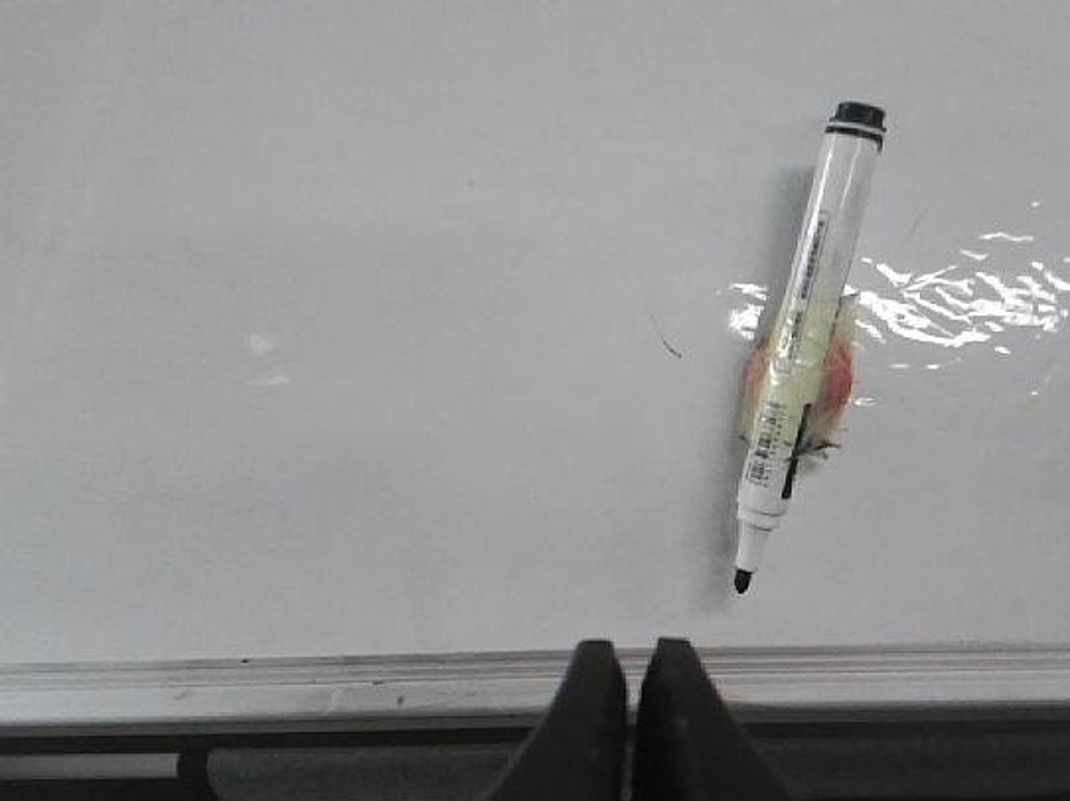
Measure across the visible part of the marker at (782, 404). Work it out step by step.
Actual span ≈ 13.3 cm
Opposite edges: (734, 577), (868, 104)
Apparent span = √((868 - 734)² + (577 - 104)²) = 492 px
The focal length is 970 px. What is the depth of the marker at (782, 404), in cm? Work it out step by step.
Distance = focal length × actual span / apparent span = 970 × 13.3 / 492 = 26.2 cm
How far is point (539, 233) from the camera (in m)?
0.282
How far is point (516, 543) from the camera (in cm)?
29.1
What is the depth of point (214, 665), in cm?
29.6
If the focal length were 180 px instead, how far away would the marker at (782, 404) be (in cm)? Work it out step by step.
Distance = focal length × actual span / apparent span = 180 × 13.3 / 492 = 4.9 cm
